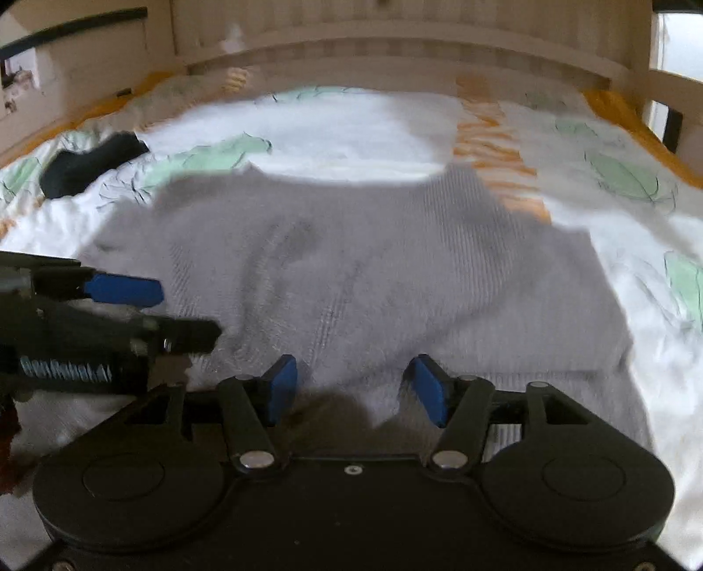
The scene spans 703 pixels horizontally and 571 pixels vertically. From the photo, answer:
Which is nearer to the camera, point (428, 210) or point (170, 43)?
point (428, 210)

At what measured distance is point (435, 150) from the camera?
0.401 metres

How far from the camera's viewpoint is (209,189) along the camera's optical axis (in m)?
0.241

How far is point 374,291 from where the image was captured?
0.536ft

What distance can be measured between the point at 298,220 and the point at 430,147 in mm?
297

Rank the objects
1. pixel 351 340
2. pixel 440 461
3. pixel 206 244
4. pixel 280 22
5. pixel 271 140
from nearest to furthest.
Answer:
pixel 440 461 < pixel 351 340 < pixel 206 244 < pixel 271 140 < pixel 280 22

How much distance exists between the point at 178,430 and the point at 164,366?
10.9cm

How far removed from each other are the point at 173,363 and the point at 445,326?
0.470 ft

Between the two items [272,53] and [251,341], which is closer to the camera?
[251,341]

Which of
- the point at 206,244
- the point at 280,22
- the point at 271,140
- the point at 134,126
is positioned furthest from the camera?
the point at 280,22

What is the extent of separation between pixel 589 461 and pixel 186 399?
0.326ft

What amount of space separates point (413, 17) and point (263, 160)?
90.5 cm

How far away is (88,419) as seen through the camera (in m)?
0.121

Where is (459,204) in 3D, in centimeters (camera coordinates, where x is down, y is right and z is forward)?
(-5.7, 7.0, 20.9)

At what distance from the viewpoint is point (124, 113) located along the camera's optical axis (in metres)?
0.727

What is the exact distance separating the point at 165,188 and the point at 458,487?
0.913ft

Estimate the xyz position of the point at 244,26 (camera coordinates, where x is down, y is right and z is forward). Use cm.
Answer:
(-105.5, -45.1, 93.8)

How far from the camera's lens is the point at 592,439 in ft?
0.173

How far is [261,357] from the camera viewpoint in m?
0.152

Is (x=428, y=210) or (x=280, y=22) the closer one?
(x=428, y=210)

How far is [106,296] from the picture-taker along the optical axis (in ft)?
0.513

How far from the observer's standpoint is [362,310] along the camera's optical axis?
158mm

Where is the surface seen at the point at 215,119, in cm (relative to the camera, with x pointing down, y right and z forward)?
(-38.3, -31.8, 62.1)
